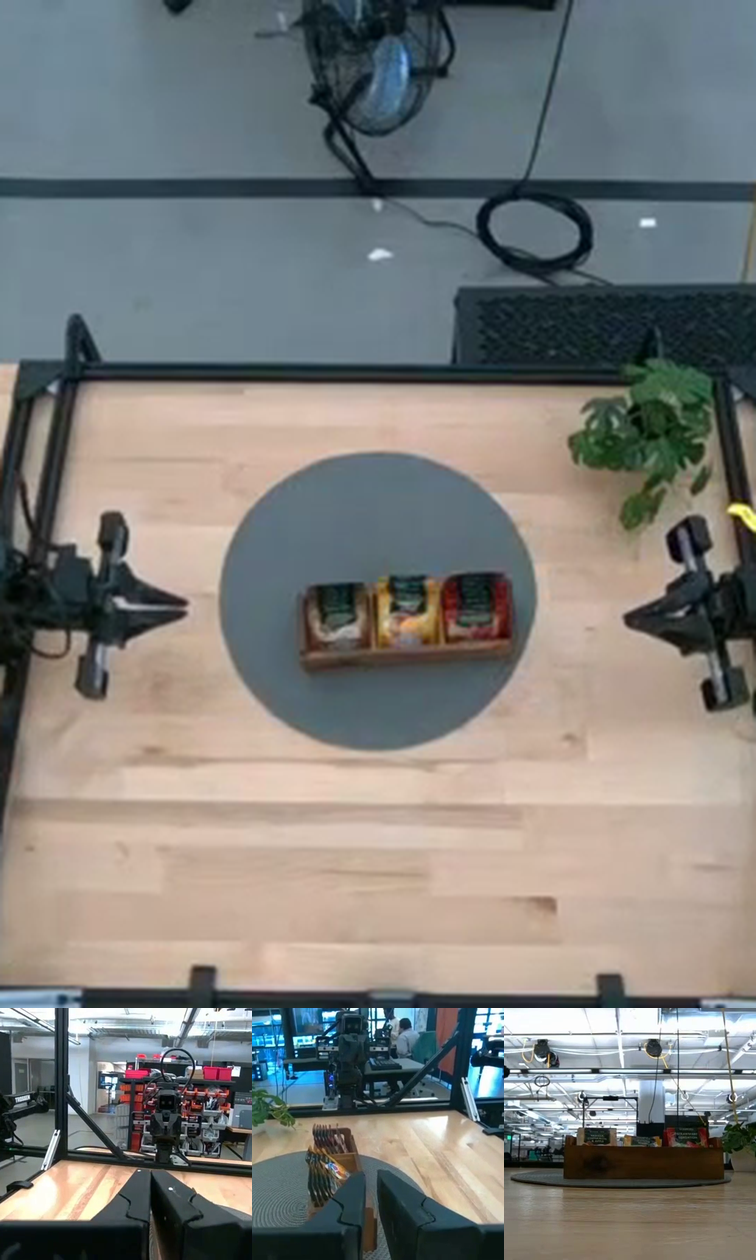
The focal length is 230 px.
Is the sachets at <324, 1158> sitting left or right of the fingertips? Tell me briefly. left
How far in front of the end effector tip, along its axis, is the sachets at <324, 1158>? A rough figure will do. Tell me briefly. 203 millimeters in the pointing direction.
